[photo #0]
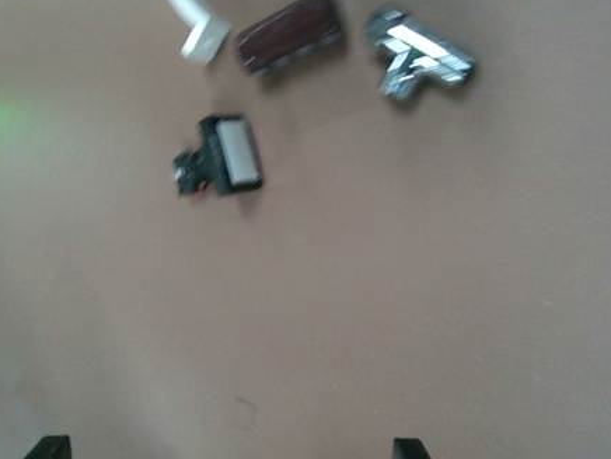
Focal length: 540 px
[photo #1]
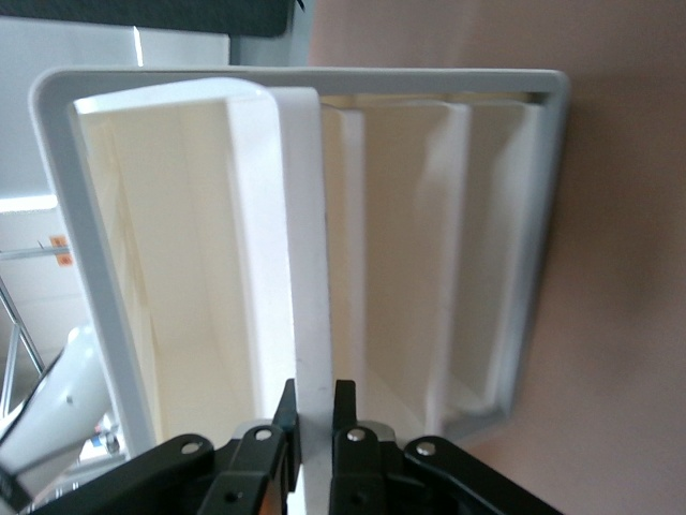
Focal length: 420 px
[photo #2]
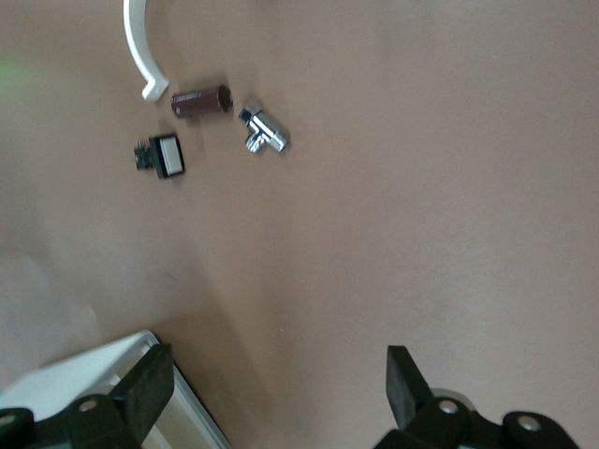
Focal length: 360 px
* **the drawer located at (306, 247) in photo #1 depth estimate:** 116 mm
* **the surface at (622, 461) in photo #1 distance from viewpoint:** 275 mm
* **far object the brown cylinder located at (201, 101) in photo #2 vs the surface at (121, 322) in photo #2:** The surface at (121, 322) in photo #2
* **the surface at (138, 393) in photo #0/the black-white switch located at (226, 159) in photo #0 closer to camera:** The black-white switch located at (226, 159) in photo #0
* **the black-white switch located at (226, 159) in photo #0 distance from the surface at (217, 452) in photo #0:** 229 mm
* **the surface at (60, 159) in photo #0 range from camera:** 446 mm
